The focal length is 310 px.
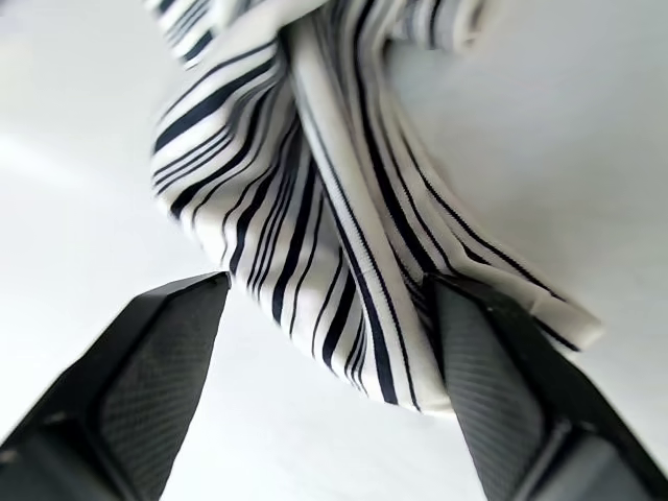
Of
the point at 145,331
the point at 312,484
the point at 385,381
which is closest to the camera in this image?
the point at 145,331

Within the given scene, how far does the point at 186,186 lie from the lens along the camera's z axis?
0.12 m

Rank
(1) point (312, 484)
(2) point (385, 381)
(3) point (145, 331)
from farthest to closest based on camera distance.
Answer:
(1) point (312, 484)
(2) point (385, 381)
(3) point (145, 331)

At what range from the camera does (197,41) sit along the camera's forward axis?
151mm

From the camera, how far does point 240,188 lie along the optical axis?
11.8cm

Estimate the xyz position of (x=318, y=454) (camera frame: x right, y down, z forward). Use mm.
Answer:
(-7, 73, 123)

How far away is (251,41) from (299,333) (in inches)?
3.72

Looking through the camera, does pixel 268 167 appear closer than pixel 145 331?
No

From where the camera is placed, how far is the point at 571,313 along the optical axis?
7.8 cm

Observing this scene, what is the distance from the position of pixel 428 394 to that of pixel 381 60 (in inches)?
4.21

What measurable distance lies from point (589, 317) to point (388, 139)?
7.4cm

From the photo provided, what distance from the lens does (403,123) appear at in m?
0.10

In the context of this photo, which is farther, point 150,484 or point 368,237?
point 368,237

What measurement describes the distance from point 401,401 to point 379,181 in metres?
0.07

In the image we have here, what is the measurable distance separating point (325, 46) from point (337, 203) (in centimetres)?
5.4

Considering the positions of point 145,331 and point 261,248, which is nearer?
point 145,331

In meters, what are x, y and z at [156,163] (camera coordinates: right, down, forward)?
(-0.073, -0.042, 0.129)

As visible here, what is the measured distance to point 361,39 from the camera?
0.347 ft

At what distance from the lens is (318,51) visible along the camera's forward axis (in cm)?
10.3

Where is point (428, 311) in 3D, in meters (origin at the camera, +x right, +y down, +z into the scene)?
(0.027, 0.013, 0.092)

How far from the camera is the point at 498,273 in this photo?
86 mm

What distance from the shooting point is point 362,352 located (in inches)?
3.78
